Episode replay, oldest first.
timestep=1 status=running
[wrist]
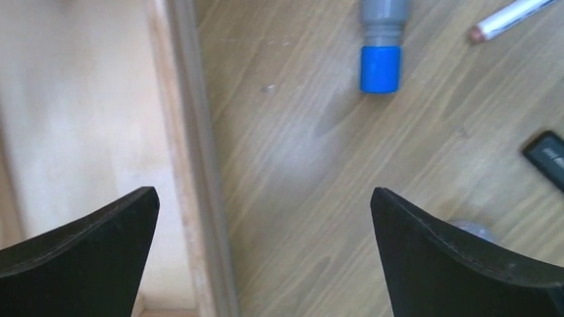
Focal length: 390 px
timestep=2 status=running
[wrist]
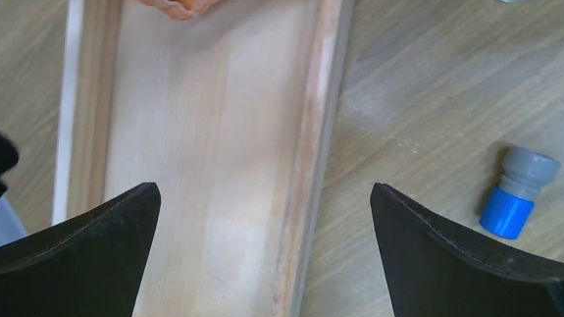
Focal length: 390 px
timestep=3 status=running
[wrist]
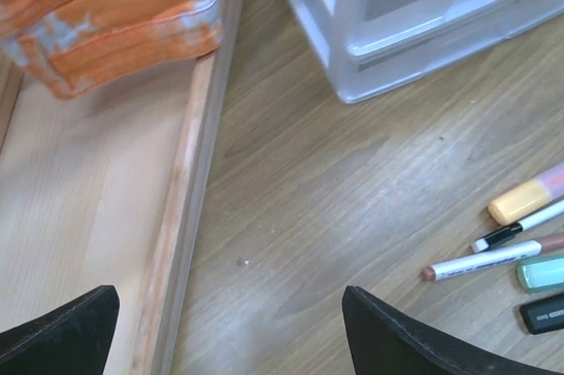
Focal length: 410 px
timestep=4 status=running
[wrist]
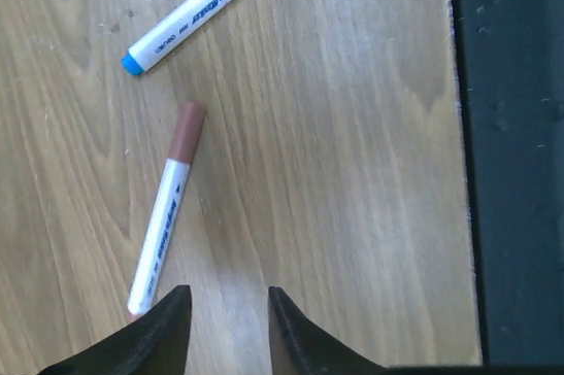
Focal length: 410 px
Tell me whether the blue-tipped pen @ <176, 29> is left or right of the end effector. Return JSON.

{"answer": "left"}

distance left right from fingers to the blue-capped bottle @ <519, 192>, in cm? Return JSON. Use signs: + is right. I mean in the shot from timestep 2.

{"right_cm": 17.3}

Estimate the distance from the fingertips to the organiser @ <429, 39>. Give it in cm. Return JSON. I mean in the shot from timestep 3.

{"answer_cm": 29.7}

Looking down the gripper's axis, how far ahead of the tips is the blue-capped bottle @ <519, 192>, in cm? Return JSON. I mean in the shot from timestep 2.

{"answer_cm": 6.3}

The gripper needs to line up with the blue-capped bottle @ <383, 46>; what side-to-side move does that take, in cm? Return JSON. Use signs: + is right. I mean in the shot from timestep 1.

{"right_cm": 7.5}

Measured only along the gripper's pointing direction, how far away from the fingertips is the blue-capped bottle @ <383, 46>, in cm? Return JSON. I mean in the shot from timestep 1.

{"answer_cm": 13.2}

